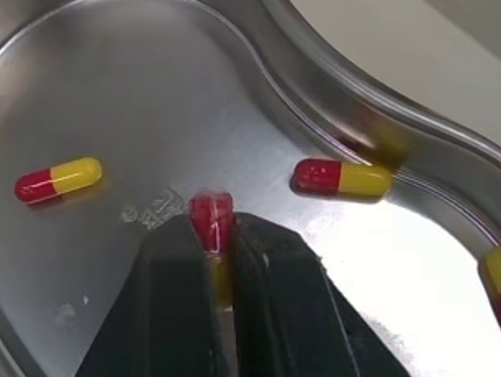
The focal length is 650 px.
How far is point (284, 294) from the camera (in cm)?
7.5
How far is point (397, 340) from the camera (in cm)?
14.3
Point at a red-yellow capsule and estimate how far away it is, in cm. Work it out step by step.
Position in the image: (49, 182)
Opposite edges: (15, 193), (100, 168)
Apparent size = sqrt((100 - 15)^2 + (193 - 168)^2) = 89 px
Physical size: about 2.2 cm
Depth = focal length * physical size / apparent size = 650 * 2.2 / 89 = 16.1 cm
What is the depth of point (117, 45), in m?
0.184
